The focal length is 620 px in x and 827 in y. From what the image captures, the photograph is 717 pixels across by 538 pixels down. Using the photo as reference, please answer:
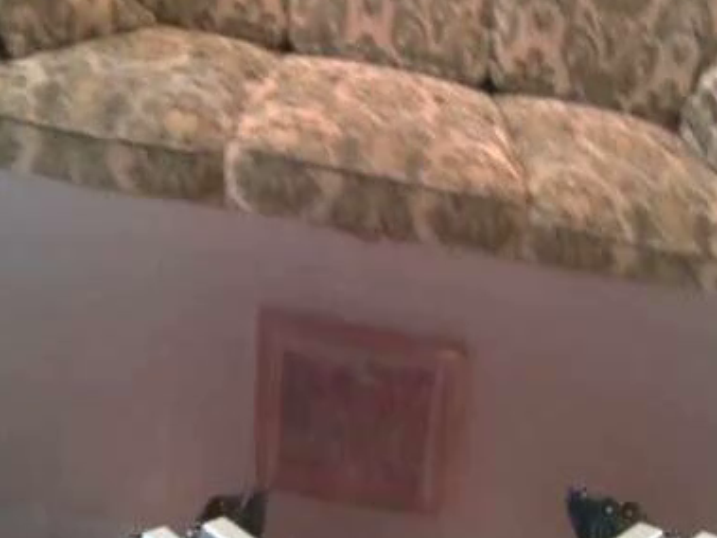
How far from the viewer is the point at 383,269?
0.73 m

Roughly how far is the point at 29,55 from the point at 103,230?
72.9cm

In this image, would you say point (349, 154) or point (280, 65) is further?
point (280, 65)

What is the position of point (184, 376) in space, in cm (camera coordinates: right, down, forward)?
(-15.1, 7.0, 54.0)

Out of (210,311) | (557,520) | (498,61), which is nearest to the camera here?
(557,520)

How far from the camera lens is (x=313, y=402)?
53.6cm

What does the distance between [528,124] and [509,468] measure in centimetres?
103.2

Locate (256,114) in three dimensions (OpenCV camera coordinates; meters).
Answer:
(-0.201, -0.229, 1.239)

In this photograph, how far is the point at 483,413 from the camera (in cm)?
55.1

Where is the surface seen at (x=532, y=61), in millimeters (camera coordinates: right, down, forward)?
(462, -411, 1626)

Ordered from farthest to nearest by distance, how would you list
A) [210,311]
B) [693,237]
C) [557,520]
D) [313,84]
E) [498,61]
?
1. [498,61]
2. [313,84]
3. [693,237]
4. [210,311]
5. [557,520]

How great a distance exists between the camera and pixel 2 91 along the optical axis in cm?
117.4

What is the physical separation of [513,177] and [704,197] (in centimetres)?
39.8

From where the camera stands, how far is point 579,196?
115.8 cm

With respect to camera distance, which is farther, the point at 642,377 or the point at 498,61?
the point at 498,61

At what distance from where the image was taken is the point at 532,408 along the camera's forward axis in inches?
22.33

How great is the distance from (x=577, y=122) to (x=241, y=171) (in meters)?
0.84

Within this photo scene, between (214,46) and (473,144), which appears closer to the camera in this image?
(473,144)

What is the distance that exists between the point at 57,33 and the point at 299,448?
3.683 feet

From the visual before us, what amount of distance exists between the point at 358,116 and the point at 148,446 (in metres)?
0.87

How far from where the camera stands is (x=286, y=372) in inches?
22.23

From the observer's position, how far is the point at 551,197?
1.15 meters

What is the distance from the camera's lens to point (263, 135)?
1.17 metres
